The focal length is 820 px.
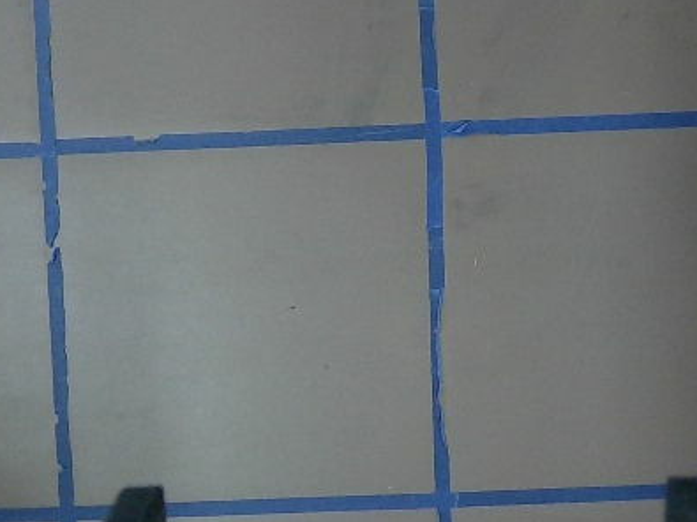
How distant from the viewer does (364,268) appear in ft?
1.721

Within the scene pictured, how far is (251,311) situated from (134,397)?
0.094 metres

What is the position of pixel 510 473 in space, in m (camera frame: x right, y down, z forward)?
(0.105, 0.137, 0.540)

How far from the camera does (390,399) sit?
535 mm

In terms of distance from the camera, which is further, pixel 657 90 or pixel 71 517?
pixel 71 517

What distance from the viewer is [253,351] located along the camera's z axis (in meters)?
0.531

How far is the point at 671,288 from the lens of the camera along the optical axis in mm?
525

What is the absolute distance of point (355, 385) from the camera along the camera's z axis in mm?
534

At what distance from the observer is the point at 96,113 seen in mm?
514

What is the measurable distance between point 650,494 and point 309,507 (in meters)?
0.220

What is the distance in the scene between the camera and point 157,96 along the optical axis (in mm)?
512

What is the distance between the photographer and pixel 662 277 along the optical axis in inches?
20.63

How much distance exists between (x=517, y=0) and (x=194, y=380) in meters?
0.316

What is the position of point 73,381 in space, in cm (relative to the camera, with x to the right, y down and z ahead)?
(-17.7, 7.8, 53.4)

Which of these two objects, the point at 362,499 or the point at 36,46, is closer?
the point at 36,46

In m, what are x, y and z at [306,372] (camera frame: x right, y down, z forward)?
(-0.027, 0.072, 0.533)

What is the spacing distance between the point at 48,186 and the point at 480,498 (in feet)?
1.123

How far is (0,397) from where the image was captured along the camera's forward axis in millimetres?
535

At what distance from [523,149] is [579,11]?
93 mm

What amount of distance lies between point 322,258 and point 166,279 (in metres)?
0.100

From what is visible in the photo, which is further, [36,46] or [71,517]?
[71,517]
